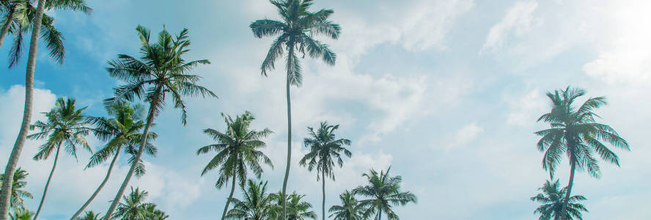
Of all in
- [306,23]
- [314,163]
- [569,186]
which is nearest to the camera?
[306,23]

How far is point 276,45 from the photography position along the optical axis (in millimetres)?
24094

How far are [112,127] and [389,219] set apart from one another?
2819 centimetres

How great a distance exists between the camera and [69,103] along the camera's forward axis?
25547mm

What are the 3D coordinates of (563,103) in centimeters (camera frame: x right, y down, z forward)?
(2010, -59, 2994)

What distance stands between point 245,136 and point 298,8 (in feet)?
37.6

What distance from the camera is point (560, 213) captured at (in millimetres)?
46188

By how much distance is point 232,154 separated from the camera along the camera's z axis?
28.5 meters

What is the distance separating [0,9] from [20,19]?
174 centimetres

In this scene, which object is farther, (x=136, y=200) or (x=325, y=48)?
(x=136, y=200)

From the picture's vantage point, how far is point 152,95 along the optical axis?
18406mm

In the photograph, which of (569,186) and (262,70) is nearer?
(262,70)

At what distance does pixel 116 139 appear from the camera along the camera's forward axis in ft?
76.7

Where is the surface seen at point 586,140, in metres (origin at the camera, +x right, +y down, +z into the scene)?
(21.06, 2.45, 28.55)

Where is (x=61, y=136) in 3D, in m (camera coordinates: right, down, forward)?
(-18.68, 1.89, 25.05)

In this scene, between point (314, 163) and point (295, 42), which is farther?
point (314, 163)

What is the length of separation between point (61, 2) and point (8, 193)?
30.7ft

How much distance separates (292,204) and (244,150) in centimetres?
1389

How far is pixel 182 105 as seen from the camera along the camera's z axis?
1950 centimetres

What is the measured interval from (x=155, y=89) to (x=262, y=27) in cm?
857

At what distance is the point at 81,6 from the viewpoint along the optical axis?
16688 mm

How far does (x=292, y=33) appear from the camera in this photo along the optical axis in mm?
24250

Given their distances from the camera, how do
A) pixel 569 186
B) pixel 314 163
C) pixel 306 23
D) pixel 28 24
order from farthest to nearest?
pixel 314 163, pixel 569 186, pixel 306 23, pixel 28 24
